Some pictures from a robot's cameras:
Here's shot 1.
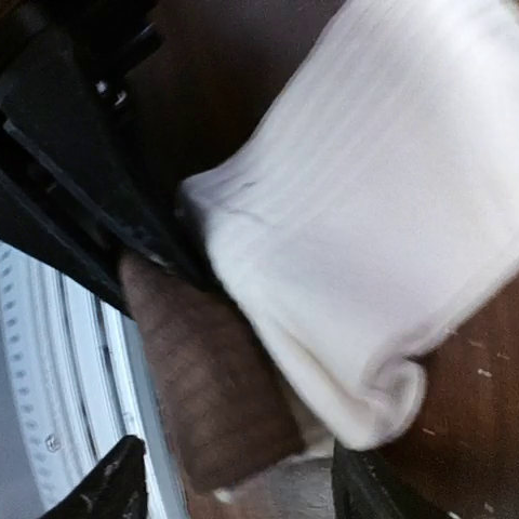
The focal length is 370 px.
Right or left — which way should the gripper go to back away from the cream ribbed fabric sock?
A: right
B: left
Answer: B
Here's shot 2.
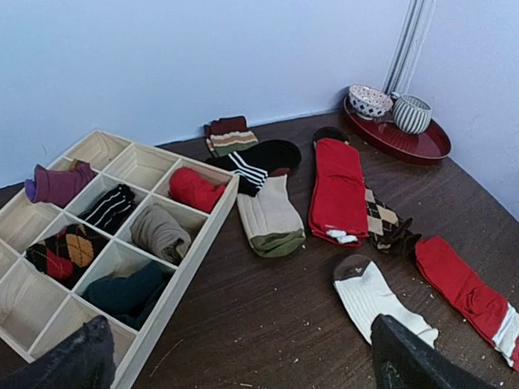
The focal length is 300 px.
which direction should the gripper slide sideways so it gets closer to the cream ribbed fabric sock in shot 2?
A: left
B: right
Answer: B
